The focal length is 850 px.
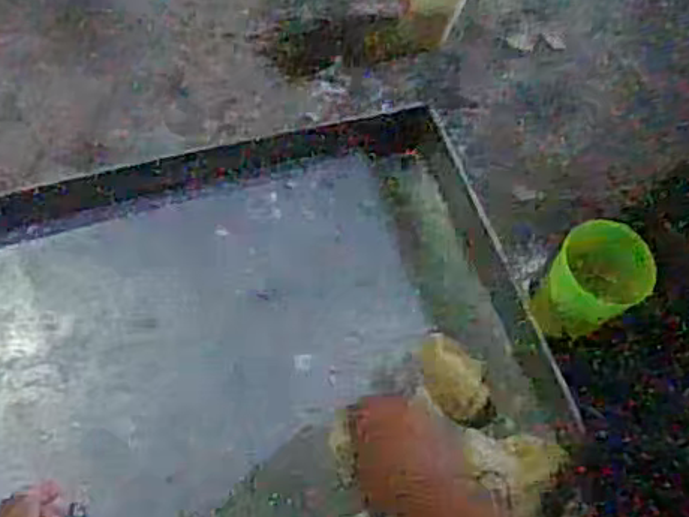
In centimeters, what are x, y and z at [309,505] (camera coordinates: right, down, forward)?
(-2.8, 19.5, 67.9)

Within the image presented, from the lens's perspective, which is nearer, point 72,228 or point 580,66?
point 72,228

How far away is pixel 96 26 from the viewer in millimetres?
865

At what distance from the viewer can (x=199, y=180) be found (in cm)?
77.7

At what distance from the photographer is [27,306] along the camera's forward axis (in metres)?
0.703

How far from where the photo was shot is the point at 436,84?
2.827 ft

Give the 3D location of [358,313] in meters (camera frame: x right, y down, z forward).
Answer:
(0.012, 0.049, 0.750)

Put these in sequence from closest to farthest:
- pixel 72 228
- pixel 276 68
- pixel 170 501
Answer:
pixel 170 501 → pixel 72 228 → pixel 276 68

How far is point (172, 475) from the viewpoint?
67.2 centimetres

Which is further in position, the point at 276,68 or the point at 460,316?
the point at 276,68

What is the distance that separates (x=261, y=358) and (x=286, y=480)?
10.3 centimetres

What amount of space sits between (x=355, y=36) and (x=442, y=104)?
0.122 meters

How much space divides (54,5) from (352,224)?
1.306ft

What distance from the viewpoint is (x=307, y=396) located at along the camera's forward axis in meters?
0.718

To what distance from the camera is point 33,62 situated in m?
0.842

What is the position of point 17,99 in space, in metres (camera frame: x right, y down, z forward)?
(-0.321, -0.156, 0.820)

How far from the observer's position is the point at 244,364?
72.2 cm

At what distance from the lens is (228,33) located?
885mm

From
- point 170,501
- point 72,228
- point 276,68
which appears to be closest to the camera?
point 170,501

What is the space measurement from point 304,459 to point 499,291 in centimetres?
22.2

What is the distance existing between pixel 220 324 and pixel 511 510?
0.915ft

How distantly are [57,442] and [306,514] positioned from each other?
20.3 centimetres

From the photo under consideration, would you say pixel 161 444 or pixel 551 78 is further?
pixel 551 78
